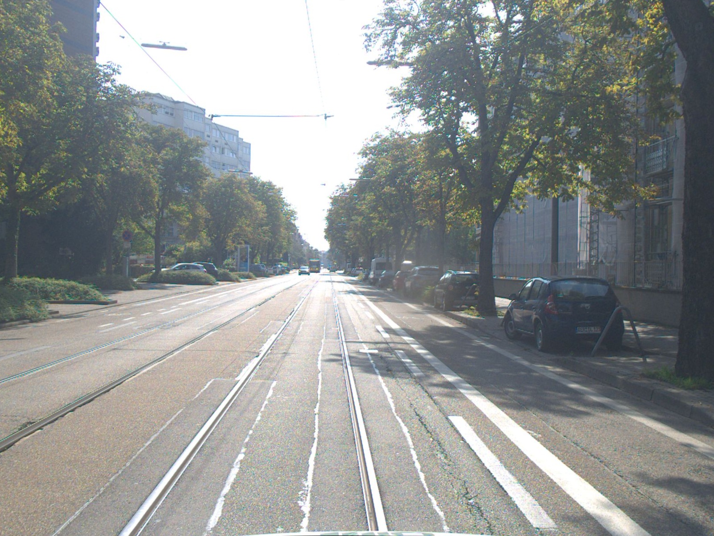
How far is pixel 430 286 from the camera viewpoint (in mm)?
33344

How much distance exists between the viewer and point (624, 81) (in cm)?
1266

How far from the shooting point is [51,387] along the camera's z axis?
907cm

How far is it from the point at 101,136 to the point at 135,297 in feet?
34.3

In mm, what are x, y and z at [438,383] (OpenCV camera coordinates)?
(1103, 1473, 9735)

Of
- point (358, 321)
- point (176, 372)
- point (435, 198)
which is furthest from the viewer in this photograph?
point (435, 198)

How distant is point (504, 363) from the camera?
12851mm

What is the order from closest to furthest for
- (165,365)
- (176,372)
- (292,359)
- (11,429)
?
1. (11,429)
2. (176,372)
3. (165,365)
4. (292,359)

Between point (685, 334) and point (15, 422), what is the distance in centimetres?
859

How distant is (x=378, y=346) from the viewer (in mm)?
14607

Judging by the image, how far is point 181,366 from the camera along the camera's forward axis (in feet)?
35.7

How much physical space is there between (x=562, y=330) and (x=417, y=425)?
8304mm

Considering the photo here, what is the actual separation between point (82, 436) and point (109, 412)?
100cm

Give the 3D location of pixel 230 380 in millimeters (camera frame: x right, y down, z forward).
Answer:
(-1711, 1459, 9750)

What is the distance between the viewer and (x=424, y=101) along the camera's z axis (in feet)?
72.6

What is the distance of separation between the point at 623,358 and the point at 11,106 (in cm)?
1560

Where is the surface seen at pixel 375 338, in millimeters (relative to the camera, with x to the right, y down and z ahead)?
(394, 1493, 15983)

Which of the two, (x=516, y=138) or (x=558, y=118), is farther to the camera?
(x=558, y=118)

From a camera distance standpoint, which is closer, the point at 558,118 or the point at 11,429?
the point at 11,429

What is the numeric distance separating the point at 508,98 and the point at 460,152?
6461 millimetres

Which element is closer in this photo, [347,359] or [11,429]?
[11,429]

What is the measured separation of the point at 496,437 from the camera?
6780 mm

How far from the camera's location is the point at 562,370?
1204 centimetres
